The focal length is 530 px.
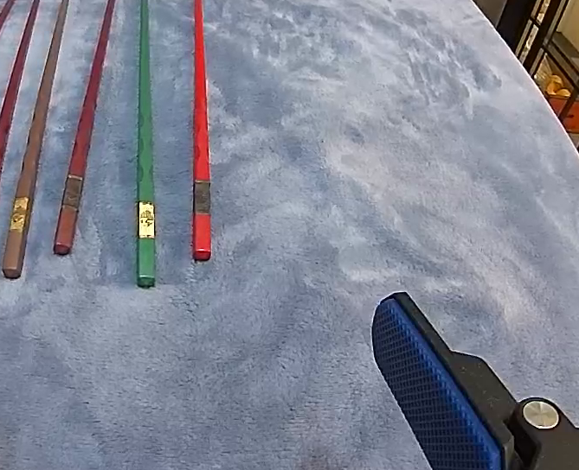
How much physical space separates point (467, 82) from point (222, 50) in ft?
0.544

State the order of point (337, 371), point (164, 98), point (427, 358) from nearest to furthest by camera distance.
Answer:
point (427, 358) → point (337, 371) → point (164, 98)

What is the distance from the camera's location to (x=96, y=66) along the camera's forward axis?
0.920 feet

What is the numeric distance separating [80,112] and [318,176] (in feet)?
0.419

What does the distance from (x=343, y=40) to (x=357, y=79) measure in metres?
0.043

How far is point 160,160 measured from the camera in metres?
0.250

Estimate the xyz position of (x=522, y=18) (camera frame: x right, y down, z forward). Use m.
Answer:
(0.609, -0.498, 1.174)

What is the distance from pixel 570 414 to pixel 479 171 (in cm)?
14.0

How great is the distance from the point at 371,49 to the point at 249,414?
0.819 ft

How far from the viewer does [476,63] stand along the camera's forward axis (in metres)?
0.357

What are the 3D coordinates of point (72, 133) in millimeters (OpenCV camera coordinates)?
(-108, -50, 250)

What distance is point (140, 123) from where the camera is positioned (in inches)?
10.12

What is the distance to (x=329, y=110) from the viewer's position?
0.291 metres

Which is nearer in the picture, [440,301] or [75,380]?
[75,380]

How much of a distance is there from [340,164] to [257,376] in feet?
0.388

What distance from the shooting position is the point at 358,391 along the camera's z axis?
7.82 inches

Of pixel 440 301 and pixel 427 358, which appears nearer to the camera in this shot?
pixel 427 358

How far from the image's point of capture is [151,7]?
0.331 meters

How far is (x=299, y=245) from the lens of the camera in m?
0.234

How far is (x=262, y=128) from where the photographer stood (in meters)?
0.275

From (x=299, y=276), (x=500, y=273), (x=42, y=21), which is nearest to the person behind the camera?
(x=299, y=276)

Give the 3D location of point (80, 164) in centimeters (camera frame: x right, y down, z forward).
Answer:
(-9.6, -3.2, 23.4)
